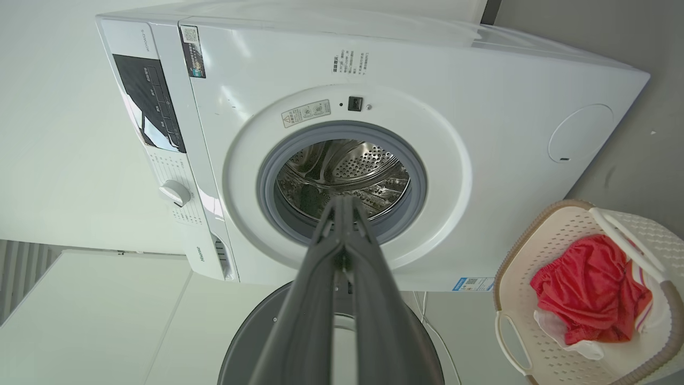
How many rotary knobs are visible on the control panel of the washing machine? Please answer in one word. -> One
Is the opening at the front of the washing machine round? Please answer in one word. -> Yes
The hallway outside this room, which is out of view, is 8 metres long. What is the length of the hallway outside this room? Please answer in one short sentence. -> The hallway is 8 metres long.
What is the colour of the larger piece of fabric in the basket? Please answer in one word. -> Red
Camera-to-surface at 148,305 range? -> around 125.3 cm
